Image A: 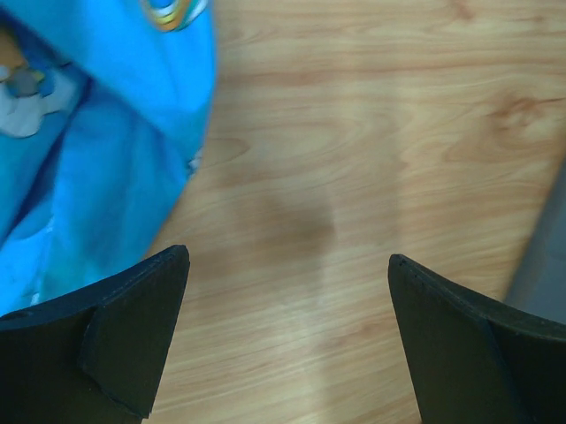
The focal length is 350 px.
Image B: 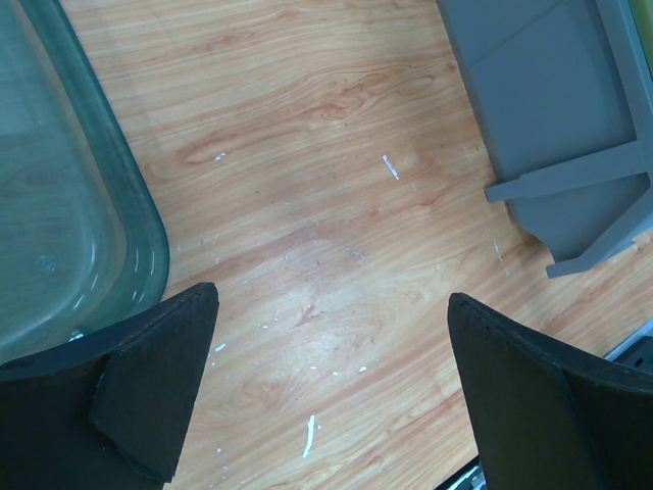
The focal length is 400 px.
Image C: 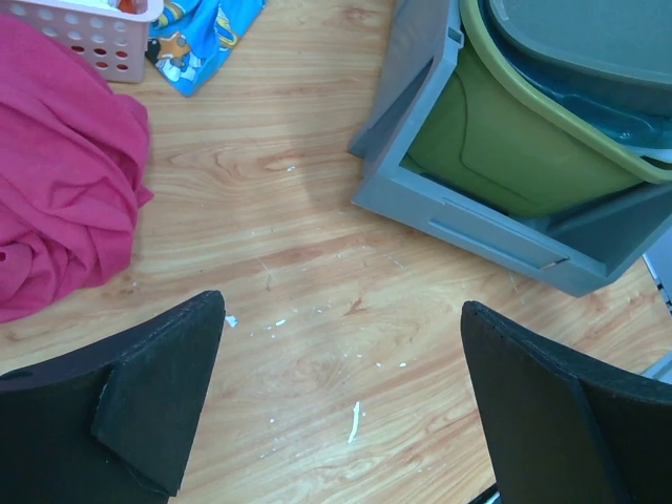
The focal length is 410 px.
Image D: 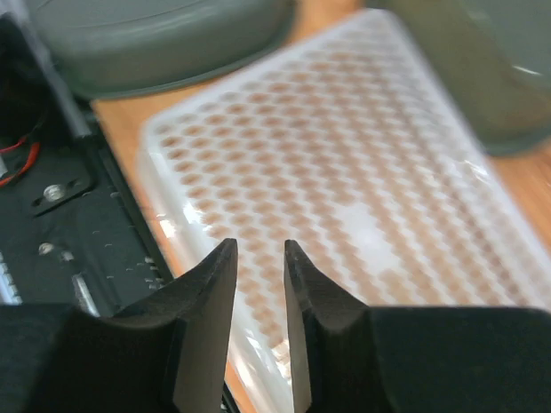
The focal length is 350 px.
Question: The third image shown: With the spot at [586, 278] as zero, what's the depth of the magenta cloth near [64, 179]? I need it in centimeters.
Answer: around -16.8 cm

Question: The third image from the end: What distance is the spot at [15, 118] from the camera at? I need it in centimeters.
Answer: around 27.3 cm

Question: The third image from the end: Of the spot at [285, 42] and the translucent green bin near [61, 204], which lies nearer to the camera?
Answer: the translucent green bin near [61, 204]

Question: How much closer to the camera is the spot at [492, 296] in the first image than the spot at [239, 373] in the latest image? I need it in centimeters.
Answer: 7.4 cm

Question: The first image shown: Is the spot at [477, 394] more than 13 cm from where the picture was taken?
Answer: no

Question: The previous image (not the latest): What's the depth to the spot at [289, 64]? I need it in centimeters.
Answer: around 44.4 cm

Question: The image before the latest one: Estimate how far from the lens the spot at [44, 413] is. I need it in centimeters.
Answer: around 6.1 cm

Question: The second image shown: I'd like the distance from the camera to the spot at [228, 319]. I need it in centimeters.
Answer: around 31.6 cm

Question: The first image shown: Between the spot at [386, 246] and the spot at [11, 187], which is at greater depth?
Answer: the spot at [386, 246]

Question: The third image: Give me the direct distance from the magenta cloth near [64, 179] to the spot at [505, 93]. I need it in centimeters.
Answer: around 32.0 cm

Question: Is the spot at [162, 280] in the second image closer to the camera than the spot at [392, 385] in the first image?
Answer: no

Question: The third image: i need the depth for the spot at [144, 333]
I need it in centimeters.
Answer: around 10.1 cm

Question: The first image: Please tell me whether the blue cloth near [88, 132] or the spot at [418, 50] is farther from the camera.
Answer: the spot at [418, 50]

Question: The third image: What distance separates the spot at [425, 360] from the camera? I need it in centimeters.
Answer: around 40.2 cm

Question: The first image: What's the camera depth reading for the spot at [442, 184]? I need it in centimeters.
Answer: around 20.0 cm

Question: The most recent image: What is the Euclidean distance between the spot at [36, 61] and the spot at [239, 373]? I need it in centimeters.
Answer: around 34.2 cm

